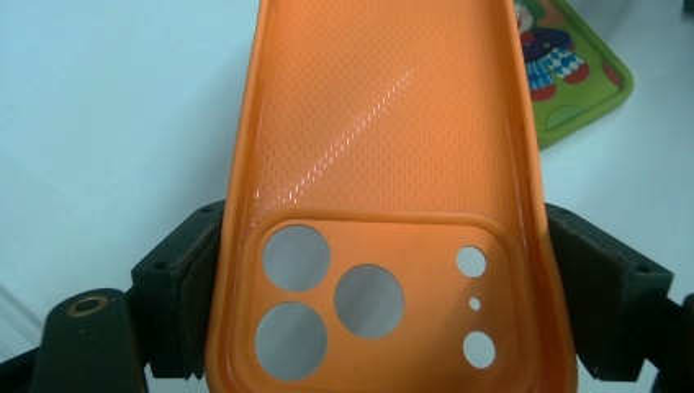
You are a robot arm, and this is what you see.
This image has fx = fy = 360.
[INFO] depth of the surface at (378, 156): 8.8 centimeters
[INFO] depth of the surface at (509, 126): 9.0 centimeters
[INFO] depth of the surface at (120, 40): 19.8 centimeters
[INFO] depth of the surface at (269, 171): 8.5 centimeters
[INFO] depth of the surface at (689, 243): 17.2 centimeters
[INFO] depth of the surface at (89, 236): 16.6 centimeters
